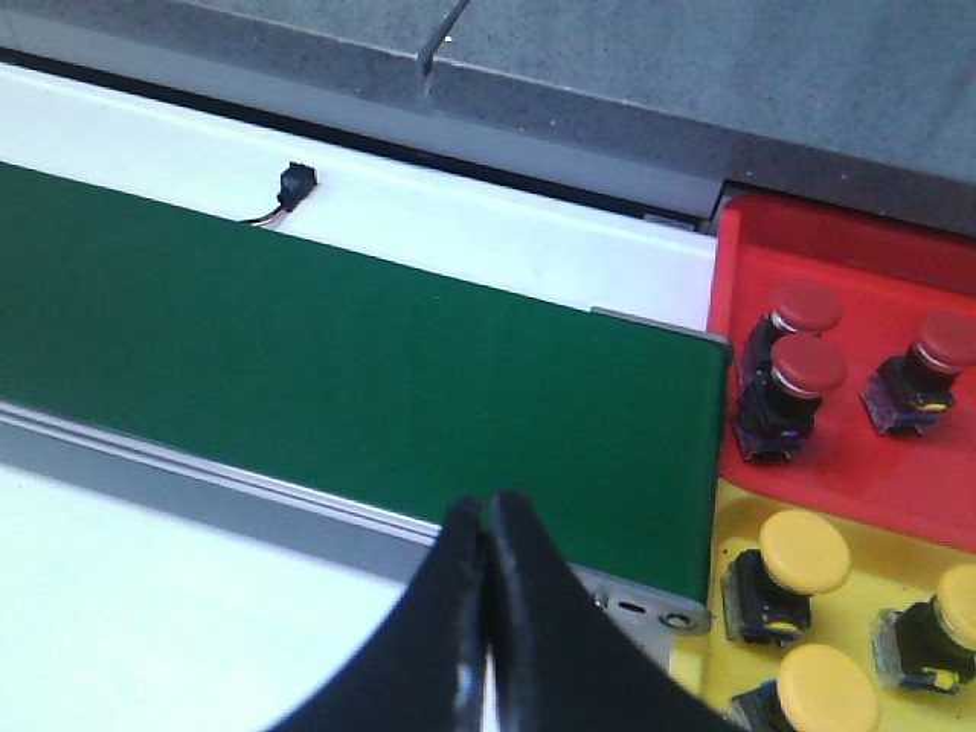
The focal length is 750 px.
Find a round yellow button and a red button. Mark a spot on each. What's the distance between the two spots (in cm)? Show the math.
Round yellow button: pixel (825, 693), depth: about 28.3 cm
Red button: pixel (947, 334), depth: about 40.4 cm
Gap in the image plane: about 18.1 cm
Depth gap = 40.4 - 28.3 = 12.1 cm
Straight-line distance = sqrt(gap in the image plane^2 + depth gap^2) = sqrt(18.1^2 + 12.1^2) = 21.8 cm
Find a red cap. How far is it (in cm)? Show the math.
Position in the image: (809, 305)
Opposite edges: (773, 305), (841, 305)
Size in pixels = 841 - 773 = 68 px
Actual size: about 3.6 cm
Depth = focal length * actual size / size in pixels = 750 * 3.6 / 68 = 39.7 cm
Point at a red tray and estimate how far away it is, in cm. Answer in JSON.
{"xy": [892, 273], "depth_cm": 54.2}
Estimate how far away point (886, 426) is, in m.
0.445
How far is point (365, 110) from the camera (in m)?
0.576
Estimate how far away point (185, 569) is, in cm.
37.6
